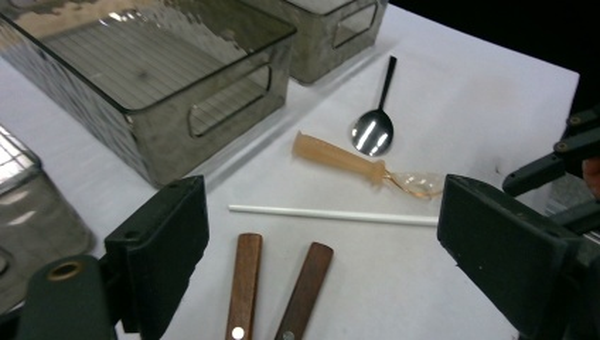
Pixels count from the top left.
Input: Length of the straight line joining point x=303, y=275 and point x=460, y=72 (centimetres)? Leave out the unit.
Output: 34.0
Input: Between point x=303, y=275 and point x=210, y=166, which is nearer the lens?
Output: point x=303, y=275
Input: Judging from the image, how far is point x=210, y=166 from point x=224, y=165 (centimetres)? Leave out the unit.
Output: 1.1
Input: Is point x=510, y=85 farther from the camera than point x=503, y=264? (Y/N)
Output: Y
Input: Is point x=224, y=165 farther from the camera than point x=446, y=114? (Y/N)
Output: N
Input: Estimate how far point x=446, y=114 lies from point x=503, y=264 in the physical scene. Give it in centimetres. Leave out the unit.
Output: 29.1
